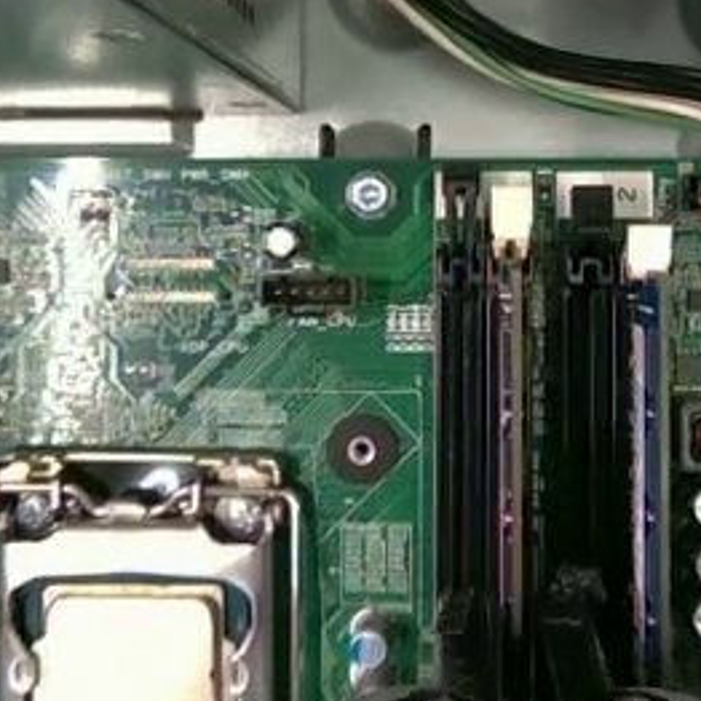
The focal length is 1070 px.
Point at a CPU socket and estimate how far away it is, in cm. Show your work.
Location: (135, 638)
Edges: (1, 631), (300, 624)
Apparent size = sqrt((300 - 1)^2 + (631 - 624)^2) = 299 px
True size: about 5.0 cm
Distance = focal length * true size / apparent size = 1070 * 5.0 / 299 = 17.9 cm
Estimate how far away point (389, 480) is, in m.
0.179
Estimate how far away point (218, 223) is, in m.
0.182
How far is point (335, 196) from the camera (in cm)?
18.1
